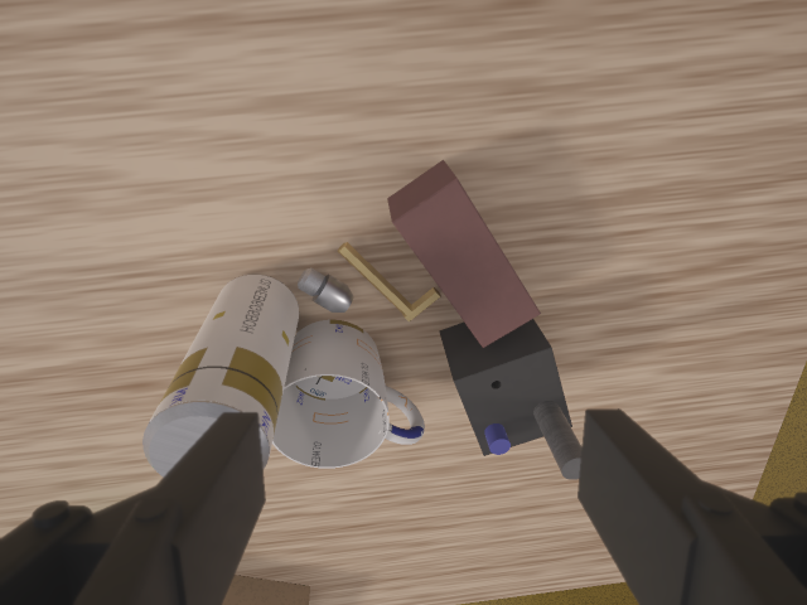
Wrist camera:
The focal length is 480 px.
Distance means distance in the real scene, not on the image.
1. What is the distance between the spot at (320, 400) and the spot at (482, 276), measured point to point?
16 cm.
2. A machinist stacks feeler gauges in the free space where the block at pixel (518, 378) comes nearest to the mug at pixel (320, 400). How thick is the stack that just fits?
3 cm.
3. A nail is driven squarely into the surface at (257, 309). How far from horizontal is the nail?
0 degrees.
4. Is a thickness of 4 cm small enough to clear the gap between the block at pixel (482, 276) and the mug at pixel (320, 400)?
Yes.
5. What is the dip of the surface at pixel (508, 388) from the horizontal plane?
0 degrees.
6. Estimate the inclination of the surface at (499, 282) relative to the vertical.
90 degrees.
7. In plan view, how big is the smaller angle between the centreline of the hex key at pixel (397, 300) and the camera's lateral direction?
49 degrees.
